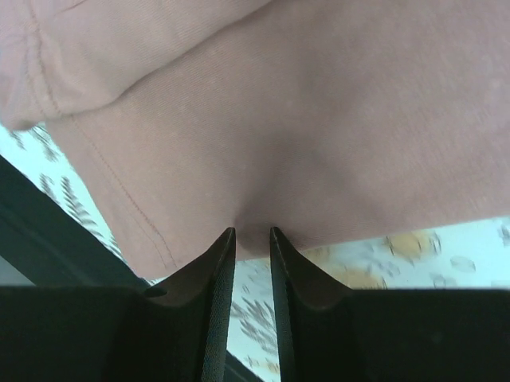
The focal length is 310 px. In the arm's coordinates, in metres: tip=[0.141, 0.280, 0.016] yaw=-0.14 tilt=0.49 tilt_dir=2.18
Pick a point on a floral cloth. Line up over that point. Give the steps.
Floral cloth: pixel (466, 255)
Spot straight below the gripper: (253, 232)
Error right in the image ≈ 0.089 m
Error up in the image ≈ 0.008 m, after correcting for the viewing angle (in raw pixels, the point is below the landing spot)
Image right, in the arm's axes = (cos(yaw), sin(yaw)) = (cos(-0.14), sin(-0.14)) = (0.990, -0.140)
Image up, in the arm's axes = (-sin(yaw), cos(yaw)) = (0.140, 0.990)
Move = error right × image right + error up × image up = 0.089 × (0.990, -0.140) + 0.008 × (0.140, 0.990) = (0.089, -0.005) m
Goal = tip + move = (0.141, 0.280) + (0.089, -0.005) = (0.230, 0.275) m
Distance to move = √(0.089² + (-0.005)²) = 0.089 m
Already lined up (within 0.02 m)? 0.089 ≥ 0.02, so no
